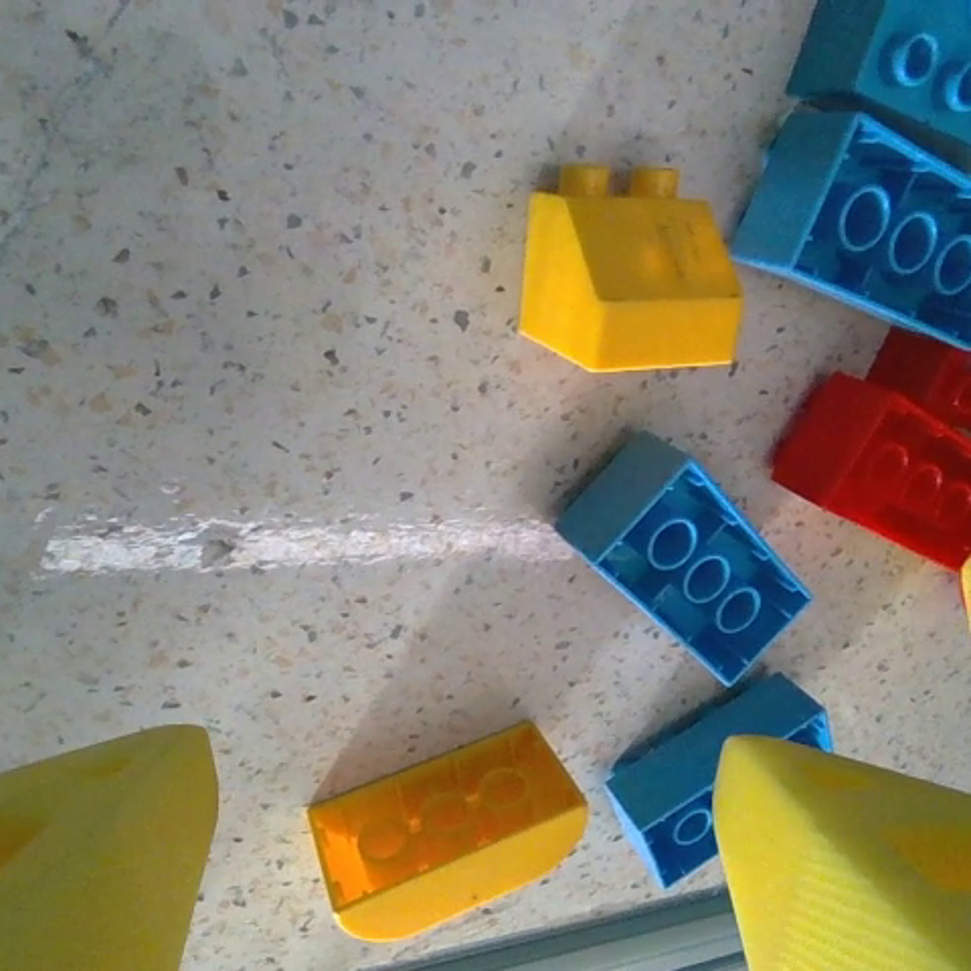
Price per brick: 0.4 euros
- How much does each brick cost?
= 0.4 euros
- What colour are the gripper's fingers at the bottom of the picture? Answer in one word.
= Yellow
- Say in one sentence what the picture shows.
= Several toy building bricks lie scattered on a speckled surface in front of a two-fingered gripper.
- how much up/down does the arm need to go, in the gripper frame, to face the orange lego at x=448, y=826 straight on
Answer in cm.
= down: 8.6
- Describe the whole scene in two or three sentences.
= Plastic building bricks in blue, red and yellow lie on a pale speckled surface, mostly towards the right side. Many of them are tipped over so their hollow undersides show. Two gripper fingers reach in from the bottom corners, and a whitish streak runs across the surface on the left.
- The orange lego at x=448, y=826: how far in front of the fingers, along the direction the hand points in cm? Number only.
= 6.3
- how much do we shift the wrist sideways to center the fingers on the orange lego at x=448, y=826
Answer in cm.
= left: 0.4
